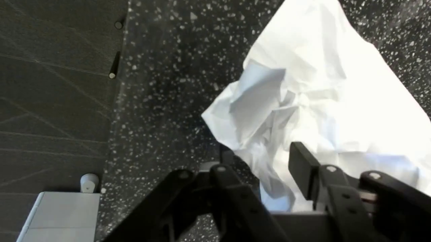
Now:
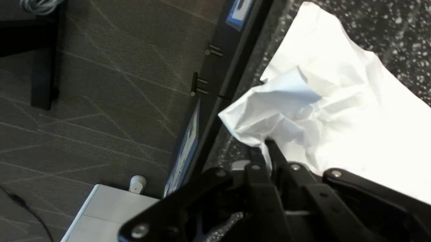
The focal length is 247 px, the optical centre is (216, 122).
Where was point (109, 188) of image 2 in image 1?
[57, 193]
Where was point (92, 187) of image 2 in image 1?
[36, 196]
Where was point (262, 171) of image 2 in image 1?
on the gripper
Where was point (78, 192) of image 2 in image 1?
[21, 205]
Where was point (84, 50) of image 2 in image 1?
out of view
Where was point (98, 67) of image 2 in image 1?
[11, 61]
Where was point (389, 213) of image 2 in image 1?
on the gripper
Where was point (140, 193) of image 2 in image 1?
[94, 191]
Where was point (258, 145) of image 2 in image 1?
moved
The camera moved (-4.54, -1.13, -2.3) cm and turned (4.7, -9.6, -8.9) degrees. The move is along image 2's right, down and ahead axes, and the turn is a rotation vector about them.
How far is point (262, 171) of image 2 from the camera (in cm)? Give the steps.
Match in image 1: it moves with the camera, so can't triangulate
Depth by eye ≈ 12.4 cm
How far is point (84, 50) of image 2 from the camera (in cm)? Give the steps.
Match in image 1: out of view, so can't triangulate
Depth by eye ≈ 99.1 cm
